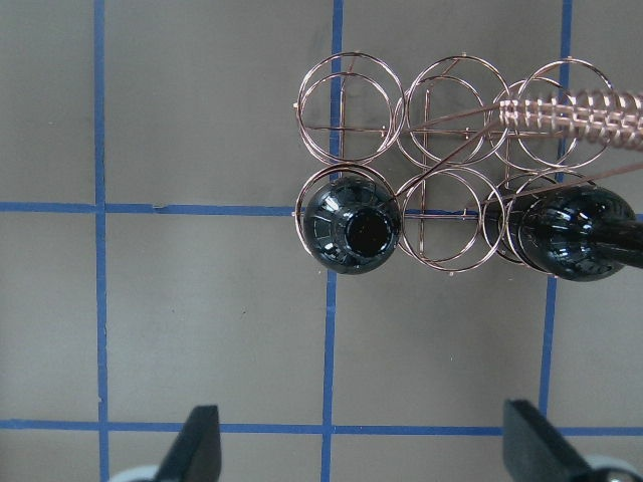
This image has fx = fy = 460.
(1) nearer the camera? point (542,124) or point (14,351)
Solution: Should be point (542,124).
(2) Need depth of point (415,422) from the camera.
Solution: 51.1cm or so.
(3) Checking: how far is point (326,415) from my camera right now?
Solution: Close to 50.9cm.
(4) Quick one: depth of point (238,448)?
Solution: 51.0cm.
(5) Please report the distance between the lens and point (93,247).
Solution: It's roughly 48.8cm from the lens.
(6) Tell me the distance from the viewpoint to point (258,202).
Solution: 48.7cm or so.
